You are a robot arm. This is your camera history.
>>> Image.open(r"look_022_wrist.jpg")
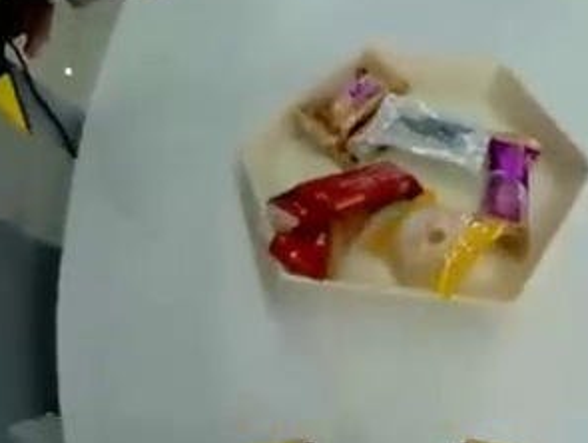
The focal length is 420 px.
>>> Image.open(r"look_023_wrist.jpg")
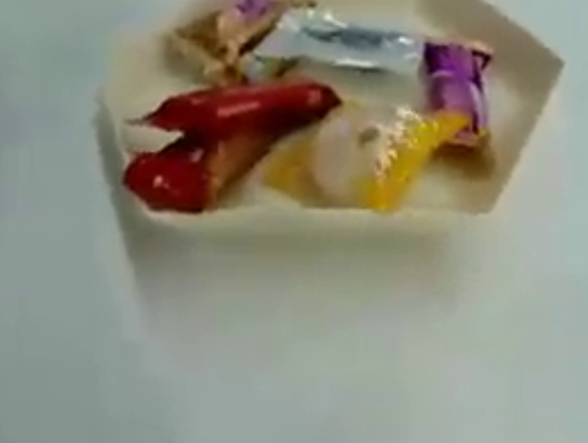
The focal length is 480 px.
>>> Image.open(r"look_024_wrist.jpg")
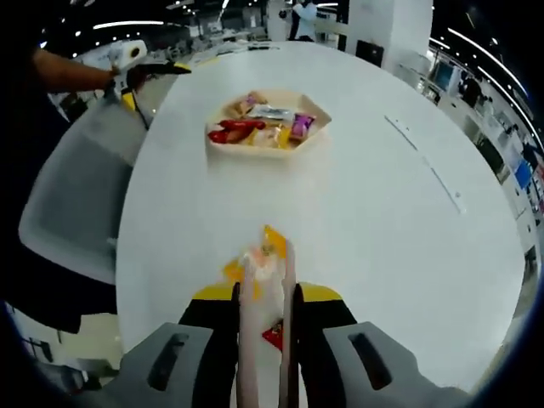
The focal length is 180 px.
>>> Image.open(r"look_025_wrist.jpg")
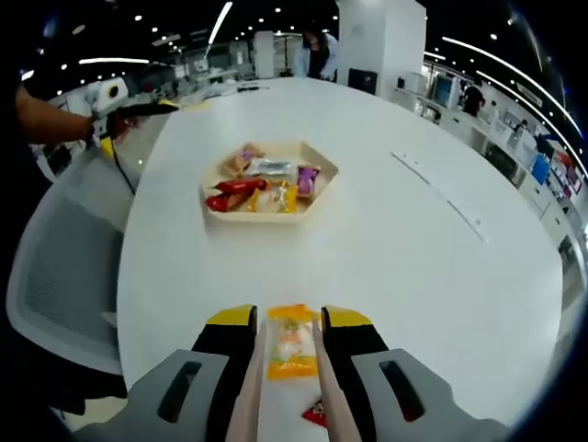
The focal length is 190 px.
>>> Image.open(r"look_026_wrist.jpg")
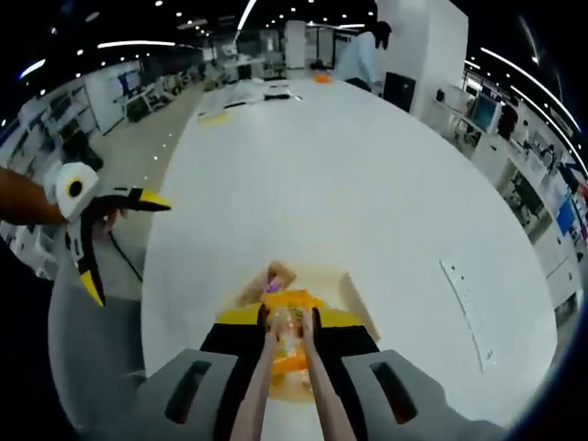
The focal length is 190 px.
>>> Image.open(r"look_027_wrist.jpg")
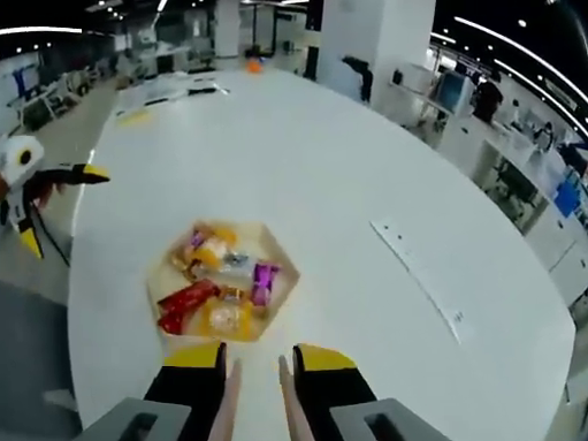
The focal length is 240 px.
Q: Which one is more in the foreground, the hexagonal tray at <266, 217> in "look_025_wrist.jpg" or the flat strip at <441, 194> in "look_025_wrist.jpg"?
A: the hexagonal tray
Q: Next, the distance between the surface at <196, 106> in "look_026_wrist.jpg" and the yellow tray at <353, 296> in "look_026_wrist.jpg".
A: 125.5cm
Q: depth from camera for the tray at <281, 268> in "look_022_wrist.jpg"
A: 21.2cm
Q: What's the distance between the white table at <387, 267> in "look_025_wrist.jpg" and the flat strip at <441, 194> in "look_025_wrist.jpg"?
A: 23.8cm
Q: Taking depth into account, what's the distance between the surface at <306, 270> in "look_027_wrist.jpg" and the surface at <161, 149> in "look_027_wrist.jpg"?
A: 53.6cm
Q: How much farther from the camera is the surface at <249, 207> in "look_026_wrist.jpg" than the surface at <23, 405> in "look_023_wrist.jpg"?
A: 24.0cm
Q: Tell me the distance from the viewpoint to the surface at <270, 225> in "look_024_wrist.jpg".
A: 20.4cm
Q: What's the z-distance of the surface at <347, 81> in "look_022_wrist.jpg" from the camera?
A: 29.6cm
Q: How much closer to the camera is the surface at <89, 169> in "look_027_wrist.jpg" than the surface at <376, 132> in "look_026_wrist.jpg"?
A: 34.8cm
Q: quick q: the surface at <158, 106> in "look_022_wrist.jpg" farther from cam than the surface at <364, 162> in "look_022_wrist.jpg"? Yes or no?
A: yes
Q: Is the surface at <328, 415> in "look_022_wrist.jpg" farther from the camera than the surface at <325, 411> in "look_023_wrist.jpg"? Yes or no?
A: yes
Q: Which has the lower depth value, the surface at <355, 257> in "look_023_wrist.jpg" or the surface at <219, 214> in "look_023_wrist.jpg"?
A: the surface at <219, 214> in "look_023_wrist.jpg"
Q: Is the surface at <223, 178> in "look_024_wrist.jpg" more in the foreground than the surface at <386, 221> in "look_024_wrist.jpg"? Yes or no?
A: no
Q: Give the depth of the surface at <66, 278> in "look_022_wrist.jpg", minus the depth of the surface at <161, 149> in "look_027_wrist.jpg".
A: -31.4cm
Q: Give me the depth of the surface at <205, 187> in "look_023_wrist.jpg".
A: 15.6cm
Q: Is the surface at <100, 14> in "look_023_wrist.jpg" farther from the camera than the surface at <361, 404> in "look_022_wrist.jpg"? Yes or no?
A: yes
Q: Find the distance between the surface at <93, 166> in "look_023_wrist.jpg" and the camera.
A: 22.9cm
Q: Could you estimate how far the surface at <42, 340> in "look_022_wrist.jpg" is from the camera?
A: 27.3cm
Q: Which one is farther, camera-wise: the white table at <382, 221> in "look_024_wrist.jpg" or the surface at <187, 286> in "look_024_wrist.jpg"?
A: the white table at <382, 221> in "look_024_wrist.jpg"
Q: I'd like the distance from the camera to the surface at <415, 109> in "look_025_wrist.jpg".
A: 221.0cm
